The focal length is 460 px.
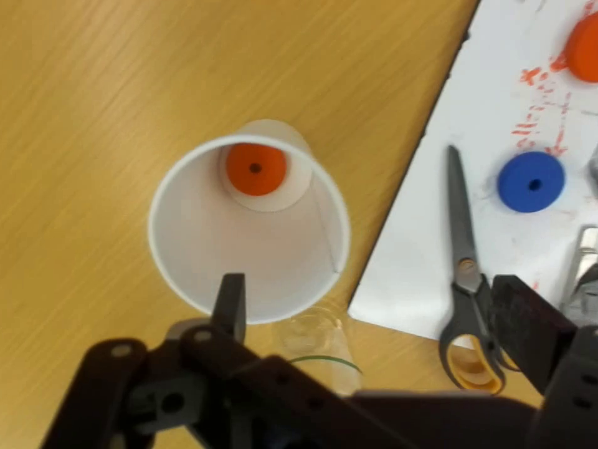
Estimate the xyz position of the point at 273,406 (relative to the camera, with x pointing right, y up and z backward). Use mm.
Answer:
(-5, -33, -84)

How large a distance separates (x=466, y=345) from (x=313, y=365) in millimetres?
132

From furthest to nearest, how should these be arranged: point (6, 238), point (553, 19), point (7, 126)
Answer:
point (6, 238) → point (7, 126) → point (553, 19)

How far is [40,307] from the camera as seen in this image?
340mm

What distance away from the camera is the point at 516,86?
26.8 centimetres

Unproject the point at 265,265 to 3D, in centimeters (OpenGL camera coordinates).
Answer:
(-1.8, -2.3, -24.9)

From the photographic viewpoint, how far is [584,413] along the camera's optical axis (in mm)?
84

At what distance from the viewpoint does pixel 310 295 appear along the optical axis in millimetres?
210

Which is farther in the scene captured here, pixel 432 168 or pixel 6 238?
pixel 6 238

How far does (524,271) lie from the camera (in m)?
0.319

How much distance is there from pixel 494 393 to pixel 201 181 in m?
0.269

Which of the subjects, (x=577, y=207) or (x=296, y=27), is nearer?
(x=296, y=27)

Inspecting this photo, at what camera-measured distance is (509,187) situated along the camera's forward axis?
0.283 m

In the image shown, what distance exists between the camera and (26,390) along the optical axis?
14.72 inches

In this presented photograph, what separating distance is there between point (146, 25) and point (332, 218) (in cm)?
15.9

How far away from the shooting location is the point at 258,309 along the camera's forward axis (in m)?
0.220

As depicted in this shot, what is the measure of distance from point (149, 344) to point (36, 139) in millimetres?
171

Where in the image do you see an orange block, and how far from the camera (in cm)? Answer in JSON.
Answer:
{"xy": [268, 180], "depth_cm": 27.7}

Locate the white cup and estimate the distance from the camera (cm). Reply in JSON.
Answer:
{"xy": [281, 256], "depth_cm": 25.3}
